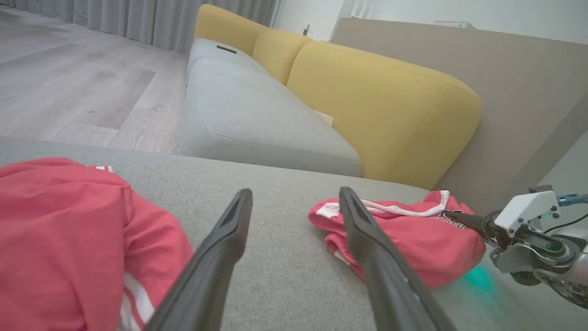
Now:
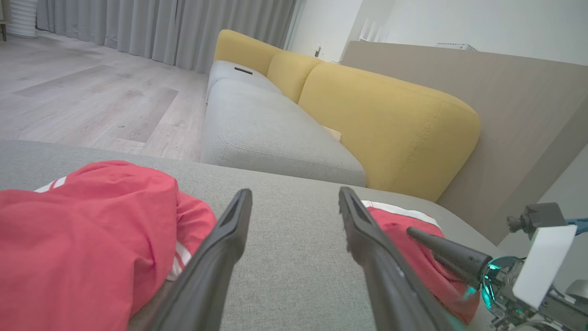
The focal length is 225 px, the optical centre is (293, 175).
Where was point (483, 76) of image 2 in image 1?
[484, 56]
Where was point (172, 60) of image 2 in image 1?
[148, 39]
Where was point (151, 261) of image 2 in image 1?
[80, 322]
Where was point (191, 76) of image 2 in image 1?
[170, 55]
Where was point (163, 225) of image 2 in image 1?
[101, 260]
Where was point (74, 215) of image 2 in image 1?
out of view
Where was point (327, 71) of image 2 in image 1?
[317, 50]
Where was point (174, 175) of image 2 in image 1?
[136, 174]
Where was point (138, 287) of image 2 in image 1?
out of view
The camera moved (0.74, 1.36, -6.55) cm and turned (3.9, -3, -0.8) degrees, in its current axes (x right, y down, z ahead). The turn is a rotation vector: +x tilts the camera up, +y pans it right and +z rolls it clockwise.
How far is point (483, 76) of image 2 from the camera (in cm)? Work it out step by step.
Same point in image 1: (484, 56)
Lens distortion: too large to triangulate
Depth by eye ≈ 83.8 cm
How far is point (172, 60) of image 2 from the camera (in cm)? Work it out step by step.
Same point in image 1: (148, 39)
Lens distortion: small
With the camera's turn undone = (148, 39) rotated by (-3.9, 3, 0.8) degrees = (171, 61)
Parallax in x = 171 − 172 = -1 px, too small to triangulate
Depth by eye ≈ 305.1 cm
